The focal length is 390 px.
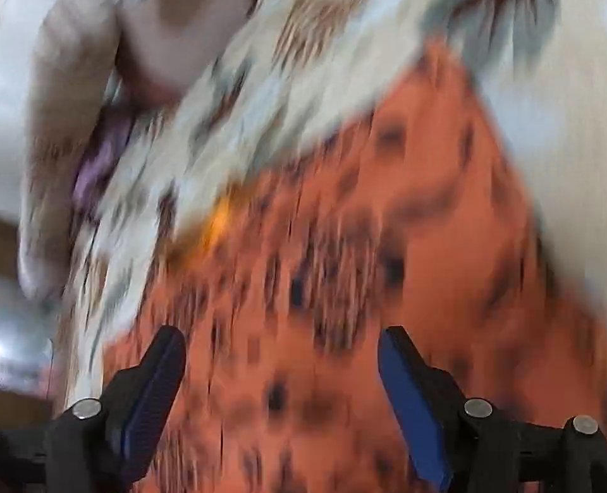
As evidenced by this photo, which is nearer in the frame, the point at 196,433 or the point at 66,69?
the point at 196,433

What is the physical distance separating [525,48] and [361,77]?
141mm

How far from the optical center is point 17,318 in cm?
104.5

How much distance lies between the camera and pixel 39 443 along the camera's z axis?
0.062 metres

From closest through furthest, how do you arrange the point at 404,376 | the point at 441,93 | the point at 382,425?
the point at 404,376 < the point at 382,425 < the point at 441,93

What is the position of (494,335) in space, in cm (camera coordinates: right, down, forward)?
(8.6, 4.1, 15.7)

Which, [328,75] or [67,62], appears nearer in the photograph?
[328,75]

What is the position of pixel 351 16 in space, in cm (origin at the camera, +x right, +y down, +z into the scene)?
(5.0, -22.3, 32.9)

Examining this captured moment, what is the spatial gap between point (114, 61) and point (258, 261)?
487 mm

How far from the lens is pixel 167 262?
1.346 feet

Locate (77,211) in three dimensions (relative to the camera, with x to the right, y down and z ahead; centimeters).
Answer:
(-50.3, -7.3, 76.1)

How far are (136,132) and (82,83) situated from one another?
0.572 feet

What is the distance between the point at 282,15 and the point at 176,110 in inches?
10.98

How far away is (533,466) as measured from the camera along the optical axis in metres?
0.065

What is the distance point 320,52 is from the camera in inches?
13.73

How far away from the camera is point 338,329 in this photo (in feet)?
0.709

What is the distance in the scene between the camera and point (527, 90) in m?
0.186

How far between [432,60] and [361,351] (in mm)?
179

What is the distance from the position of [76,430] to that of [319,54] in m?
0.371

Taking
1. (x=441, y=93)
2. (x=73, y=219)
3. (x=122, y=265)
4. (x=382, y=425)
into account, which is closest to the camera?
(x=382, y=425)

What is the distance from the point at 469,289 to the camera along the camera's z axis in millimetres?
170

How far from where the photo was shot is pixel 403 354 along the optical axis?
0.101 metres

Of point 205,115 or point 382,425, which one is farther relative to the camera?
point 205,115
